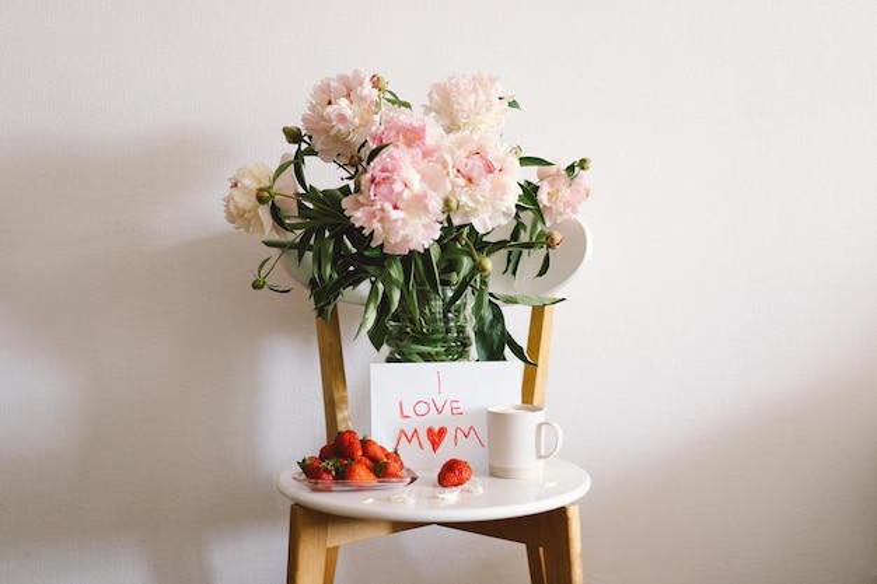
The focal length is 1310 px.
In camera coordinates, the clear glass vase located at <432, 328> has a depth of 174.4 centimetres.
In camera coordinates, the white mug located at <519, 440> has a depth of 168.0 centimetres.
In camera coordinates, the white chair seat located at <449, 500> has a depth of 157.4 centimetres.
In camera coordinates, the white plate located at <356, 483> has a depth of 160.1 centimetres.
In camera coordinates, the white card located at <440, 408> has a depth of 172.2 centimetres.
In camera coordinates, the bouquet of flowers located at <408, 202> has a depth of 158.1 centimetres.
